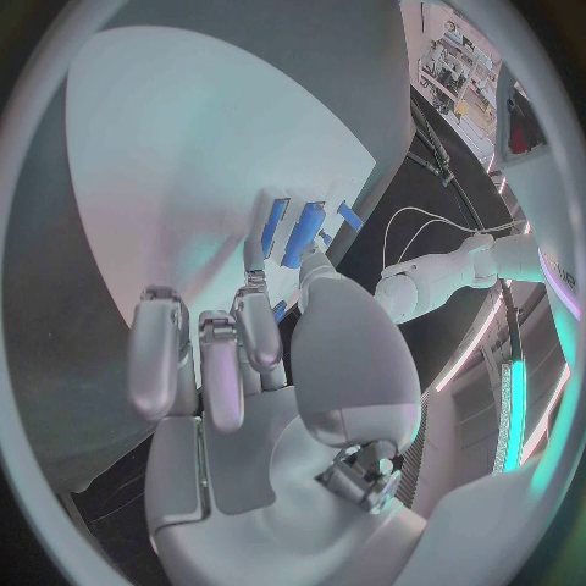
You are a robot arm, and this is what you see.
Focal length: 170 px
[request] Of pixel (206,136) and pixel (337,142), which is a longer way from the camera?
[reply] Pixel (337,142)
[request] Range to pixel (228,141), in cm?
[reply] ~6.9 cm
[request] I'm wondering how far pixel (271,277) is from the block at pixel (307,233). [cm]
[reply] ~9.2 cm
